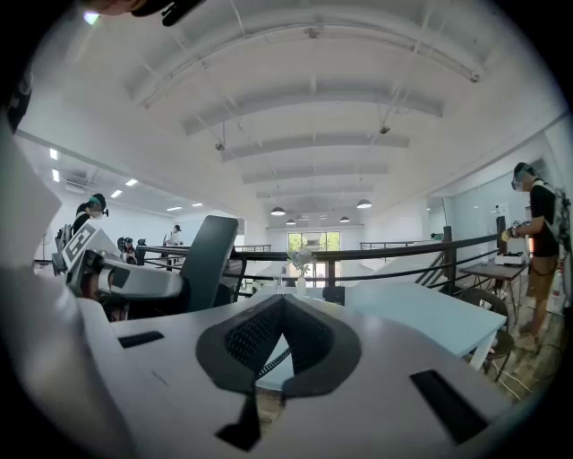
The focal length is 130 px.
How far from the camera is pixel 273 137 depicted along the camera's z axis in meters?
3.179

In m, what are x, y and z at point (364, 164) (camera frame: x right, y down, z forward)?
(2.603, -2.078, 3.895)

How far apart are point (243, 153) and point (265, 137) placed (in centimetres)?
89.3

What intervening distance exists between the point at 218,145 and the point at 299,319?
9.802 feet

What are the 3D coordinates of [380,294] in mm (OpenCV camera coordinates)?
(635, 452, 746)

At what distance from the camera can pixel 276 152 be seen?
3733 millimetres

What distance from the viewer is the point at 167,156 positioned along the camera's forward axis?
236.5cm

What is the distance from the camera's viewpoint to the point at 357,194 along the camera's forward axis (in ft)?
17.911

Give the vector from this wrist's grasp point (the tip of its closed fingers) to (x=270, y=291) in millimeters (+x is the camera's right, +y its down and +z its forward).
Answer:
(-106, 416, 817)

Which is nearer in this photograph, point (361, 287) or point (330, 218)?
point (361, 287)

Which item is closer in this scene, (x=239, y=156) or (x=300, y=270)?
(x=300, y=270)

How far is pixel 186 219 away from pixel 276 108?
6.698m

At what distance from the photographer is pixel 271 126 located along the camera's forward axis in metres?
2.794

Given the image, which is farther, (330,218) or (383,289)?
(330,218)

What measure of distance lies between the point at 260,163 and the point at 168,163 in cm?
269.8

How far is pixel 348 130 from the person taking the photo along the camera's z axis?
9.111ft

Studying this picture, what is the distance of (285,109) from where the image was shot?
226.1 centimetres

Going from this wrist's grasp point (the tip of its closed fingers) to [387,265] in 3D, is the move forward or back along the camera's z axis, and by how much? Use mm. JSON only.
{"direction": "forward", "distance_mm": 2149}

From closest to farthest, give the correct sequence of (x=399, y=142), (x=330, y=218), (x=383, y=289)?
(x=383, y=289) → (x=399, y=142) → (x=330, y=218)

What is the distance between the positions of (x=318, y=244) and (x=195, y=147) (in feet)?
21.307

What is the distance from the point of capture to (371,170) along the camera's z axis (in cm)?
402.7

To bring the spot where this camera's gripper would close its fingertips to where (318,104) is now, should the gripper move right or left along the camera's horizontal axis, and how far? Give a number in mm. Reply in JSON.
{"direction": "right", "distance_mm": 635}

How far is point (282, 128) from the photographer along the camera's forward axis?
288.0cm

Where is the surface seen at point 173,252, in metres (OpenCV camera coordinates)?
(-1.488, 0.332, 1.463)

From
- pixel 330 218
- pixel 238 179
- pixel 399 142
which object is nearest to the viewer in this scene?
pixel 399 142

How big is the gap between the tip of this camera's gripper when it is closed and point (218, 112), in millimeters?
3416

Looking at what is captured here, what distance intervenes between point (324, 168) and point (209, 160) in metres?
3.754
